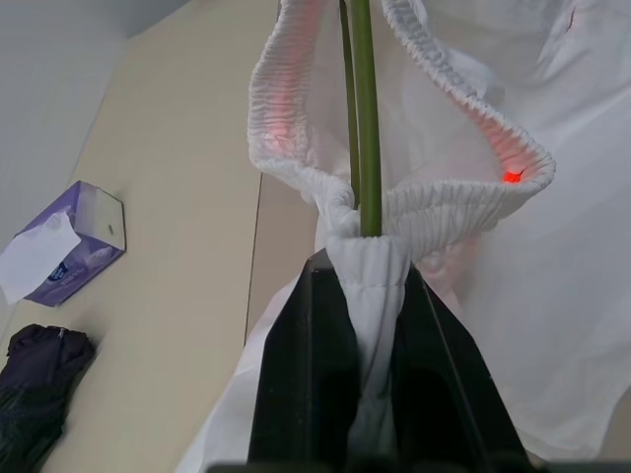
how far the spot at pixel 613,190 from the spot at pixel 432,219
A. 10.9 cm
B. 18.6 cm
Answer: B. 18.6 cm
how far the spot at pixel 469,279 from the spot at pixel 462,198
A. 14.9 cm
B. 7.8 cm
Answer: A. 14.9 cm
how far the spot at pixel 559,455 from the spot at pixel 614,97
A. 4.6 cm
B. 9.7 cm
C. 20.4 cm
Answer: C. 20.4 cm
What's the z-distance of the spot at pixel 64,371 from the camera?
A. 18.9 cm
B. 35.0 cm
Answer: B. 35.0 cm
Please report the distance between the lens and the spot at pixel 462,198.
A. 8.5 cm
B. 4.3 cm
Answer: A. 8.5 cm
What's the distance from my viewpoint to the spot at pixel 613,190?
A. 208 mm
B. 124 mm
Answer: A. 208 mm
